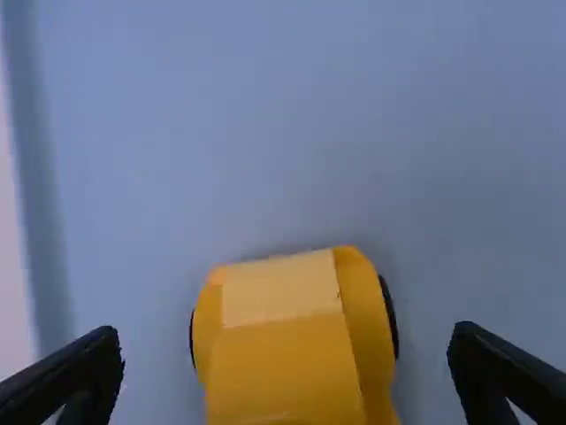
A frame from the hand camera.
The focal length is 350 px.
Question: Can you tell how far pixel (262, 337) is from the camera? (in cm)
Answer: 8.6

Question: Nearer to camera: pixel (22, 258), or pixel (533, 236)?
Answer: pixel (533, 236)

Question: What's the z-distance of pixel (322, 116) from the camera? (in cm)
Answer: 13.5

